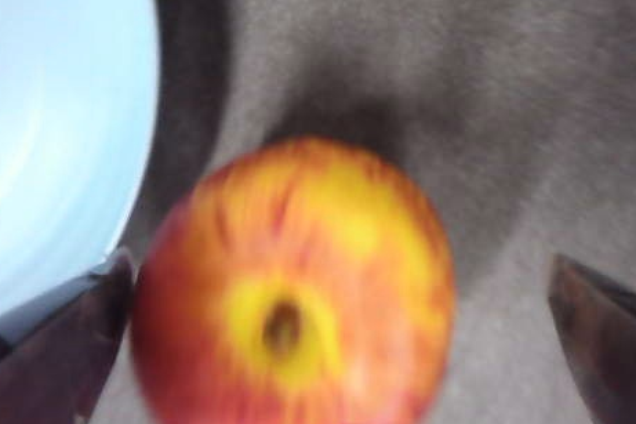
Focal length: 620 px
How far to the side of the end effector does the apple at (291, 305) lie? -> left by 0.9 cm
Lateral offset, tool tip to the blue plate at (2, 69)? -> left by 9.5 cm
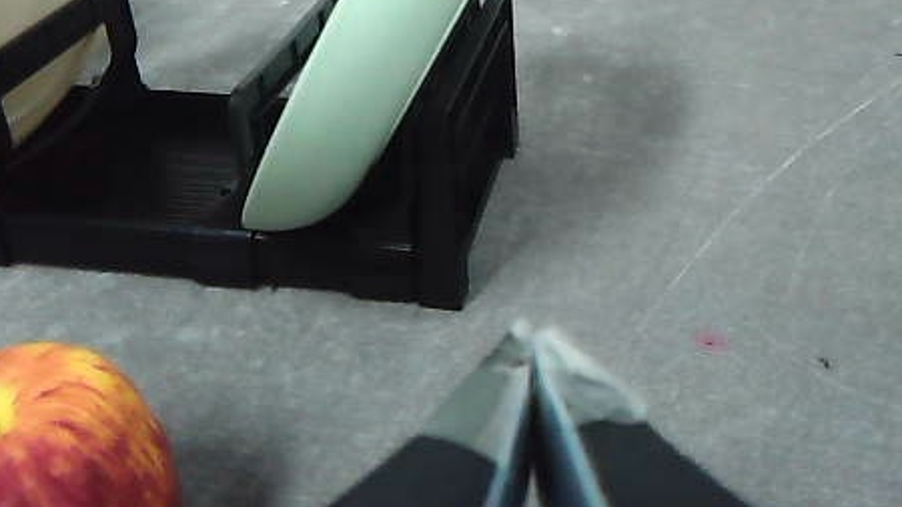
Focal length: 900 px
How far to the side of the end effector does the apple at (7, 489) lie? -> left by 10.7 cm
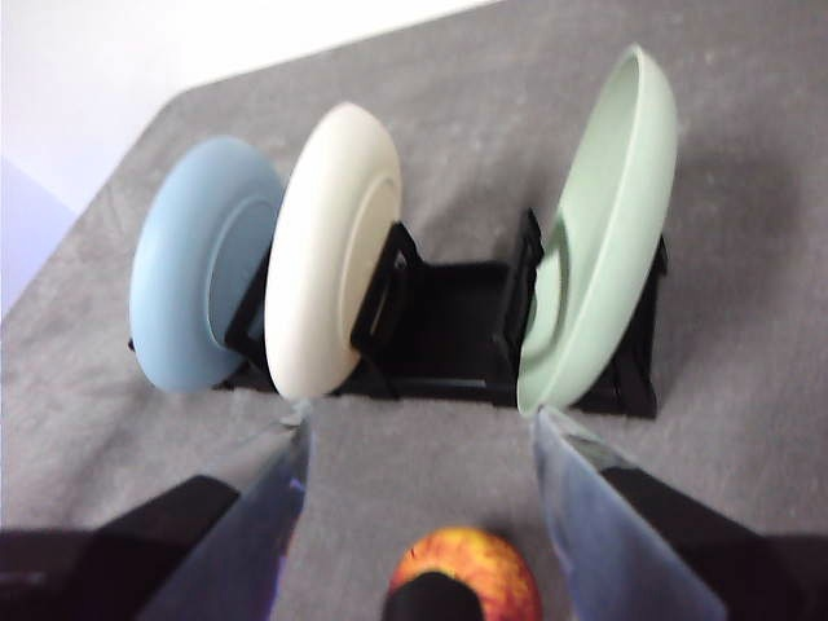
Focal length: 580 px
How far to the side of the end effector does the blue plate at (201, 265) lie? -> left by 14.7 cm
